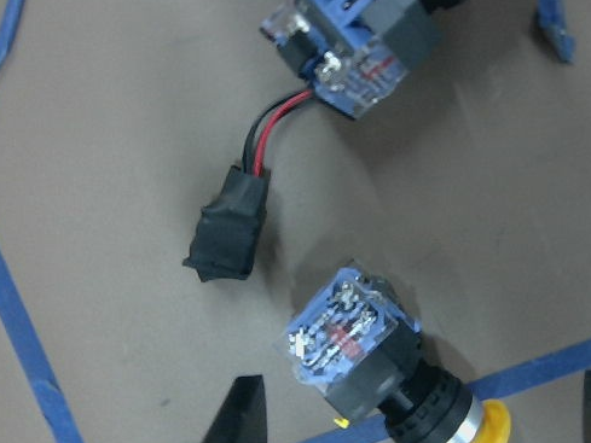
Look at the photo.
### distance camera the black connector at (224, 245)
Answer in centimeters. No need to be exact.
approximately 18 cm

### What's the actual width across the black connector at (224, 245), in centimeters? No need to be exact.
approximately 2 cm

